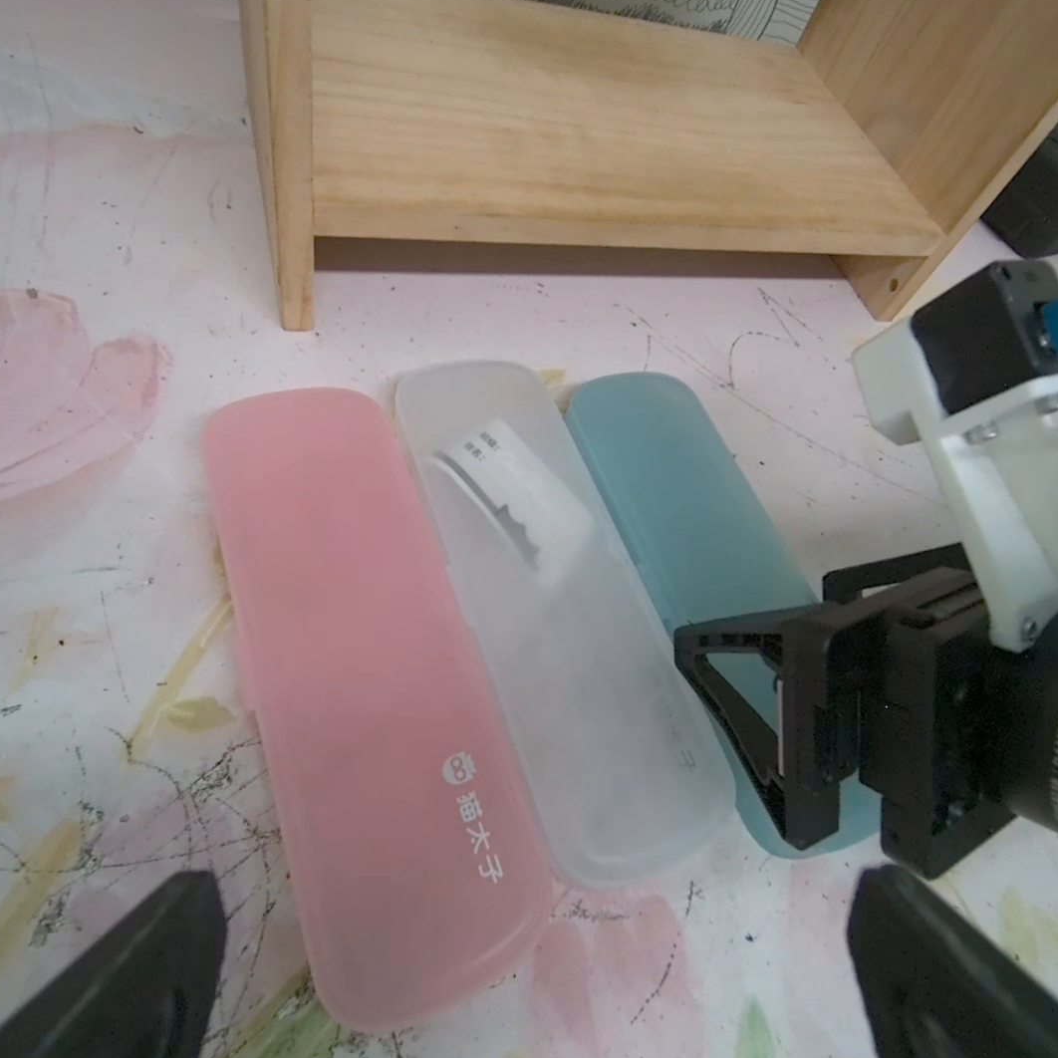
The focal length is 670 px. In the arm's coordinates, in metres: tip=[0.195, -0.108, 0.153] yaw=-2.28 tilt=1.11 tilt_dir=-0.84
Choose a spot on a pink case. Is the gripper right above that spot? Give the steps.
Pink case: pixel (413, 848)
Spot straight below the gripper: (433, 980)
Error right in the image ≈ -0.009 m
Error up in the image ≈ 0.032 m
Image right, in the arm's axes = (cos(yaw), sin(yaw)) = (cos(-2.28), sin(-2.28)) = (-0.651, -0.759)
Image up, in the arm's axes = (-sin(yaw), cos(yaw)) = (0.759, -0.651)
Move = error right * image right + error up * image up = -0.009 * (-0.651, -0.759) + 0.032 * (0.759, -0.651) = (0.030, -0.014) m
Target = tip + move = (0.195, -0.108) + (0.030, -0.014) = (0.225, -0.122) m
Distance to move = sqrt(0.030^2 + (-0.014)^2) = 0.033 m
Lined up (within 0.02 m)? 0.033 >= 0.02, so no
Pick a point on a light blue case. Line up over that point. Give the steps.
Light blue case: pixel (692, 520)
Spot straight below the gripper: (433, 980)
Error right in the image ≈ 0.102 m
Error up in the image ≈ 0.165 m
Image right, in the arm's axes = (cos(yaw), sin(yaw)) = (cos(-2.28), sin(-2.28)) = (-0.651, -0.759)
Image up, in the arm's axes = (-sin(yaw), cos(yaw)) = (0.759, -0.651)
Move = error right * image right + error up * image up = 0.102 * (-0.651, -0.759) + 0.165 * (0.759, -0.651) = (0.059, -0.185) m
Target = tip + move = (0.195, -0.108) + (0.059, -0.185) = (0.254, -0.293) m
Distance to move = sqrt(0.059^2 + (-0.185)^2) = 0.194 m
Lined up to begin with (within 0.02 m)? 0.194 >= 0.02, so no
